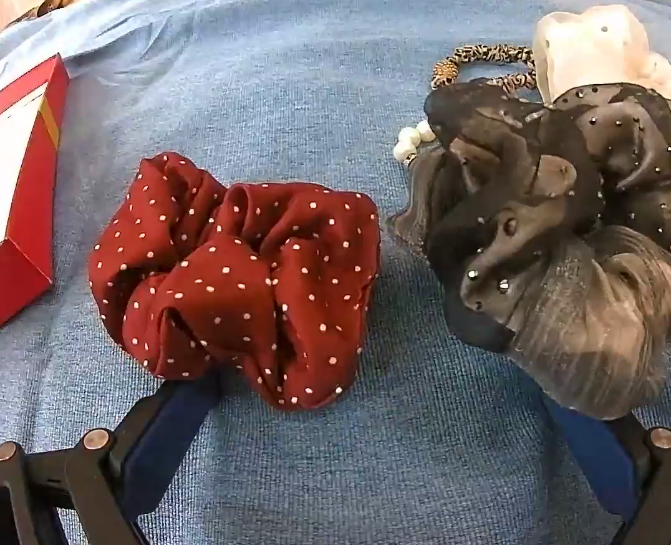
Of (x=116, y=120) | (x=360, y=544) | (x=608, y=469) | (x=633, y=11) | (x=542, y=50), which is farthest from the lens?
(x=633, y=11)

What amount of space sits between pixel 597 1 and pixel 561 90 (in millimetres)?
313

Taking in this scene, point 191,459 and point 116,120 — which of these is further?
point 116,120

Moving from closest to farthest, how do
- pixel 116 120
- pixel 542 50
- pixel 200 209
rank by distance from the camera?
pixel 200 209 < pixel 542 50 < pixel 116 120

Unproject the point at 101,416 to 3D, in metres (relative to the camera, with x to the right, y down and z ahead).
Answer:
(-0.080, 0.049, 0.105)

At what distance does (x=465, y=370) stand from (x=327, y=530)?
0.060 metres

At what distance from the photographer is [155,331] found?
0.290 ft

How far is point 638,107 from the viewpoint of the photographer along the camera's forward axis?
0.219 feet

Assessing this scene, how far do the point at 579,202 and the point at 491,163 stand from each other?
0.068 feet

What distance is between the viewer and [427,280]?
121mm

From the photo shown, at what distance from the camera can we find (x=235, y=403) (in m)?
0.108

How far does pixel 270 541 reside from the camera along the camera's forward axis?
0.084 metres

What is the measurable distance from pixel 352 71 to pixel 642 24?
0.335m

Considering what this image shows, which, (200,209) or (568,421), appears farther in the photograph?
(200,209)

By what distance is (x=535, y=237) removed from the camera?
6.4 centimetres

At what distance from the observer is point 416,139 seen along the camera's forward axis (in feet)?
0.504

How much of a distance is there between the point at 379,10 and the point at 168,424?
280 millimetres

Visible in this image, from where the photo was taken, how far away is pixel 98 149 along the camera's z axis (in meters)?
0.180

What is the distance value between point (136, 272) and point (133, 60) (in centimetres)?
24.6

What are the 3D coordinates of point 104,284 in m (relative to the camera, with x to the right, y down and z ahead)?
(-0.065, 0.004, 0.094)

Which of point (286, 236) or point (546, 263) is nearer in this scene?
point (546, 263)

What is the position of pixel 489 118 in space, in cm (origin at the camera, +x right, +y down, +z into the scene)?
(3.2, -3.3, 7.2)

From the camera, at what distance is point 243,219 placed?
0.103 meters
